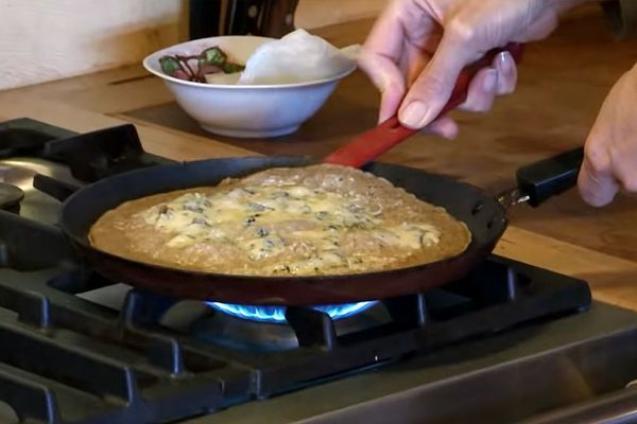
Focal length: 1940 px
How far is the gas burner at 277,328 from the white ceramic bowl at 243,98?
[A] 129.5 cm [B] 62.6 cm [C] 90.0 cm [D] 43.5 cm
[D]
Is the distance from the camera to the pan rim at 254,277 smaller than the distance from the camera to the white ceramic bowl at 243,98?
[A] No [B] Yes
[B]
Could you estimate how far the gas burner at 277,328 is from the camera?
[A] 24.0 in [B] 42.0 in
[B]
